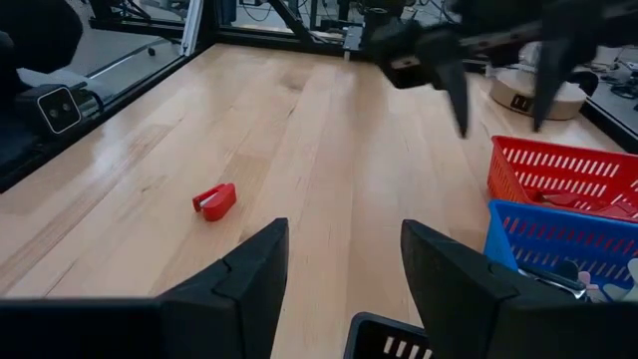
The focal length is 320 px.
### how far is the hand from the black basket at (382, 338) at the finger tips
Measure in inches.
My estimate: 3.7in.

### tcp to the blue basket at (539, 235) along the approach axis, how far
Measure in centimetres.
The blue basket at (539, 235) is 12.9cm ahead.

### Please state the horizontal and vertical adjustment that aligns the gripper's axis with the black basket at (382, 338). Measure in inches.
You'd move 1.0in right and 3.3in down.

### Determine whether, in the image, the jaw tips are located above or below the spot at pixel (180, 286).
The jaw tips appear above the spot at pixel (180, 286) in the image.

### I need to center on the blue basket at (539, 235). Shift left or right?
It's right for the blue basket at (539, 235).

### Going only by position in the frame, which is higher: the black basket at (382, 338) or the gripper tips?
The gripper tips are higher in the frame.

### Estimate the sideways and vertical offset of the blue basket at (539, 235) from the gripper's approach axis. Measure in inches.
Shift 6.6in right and 3.1in down.

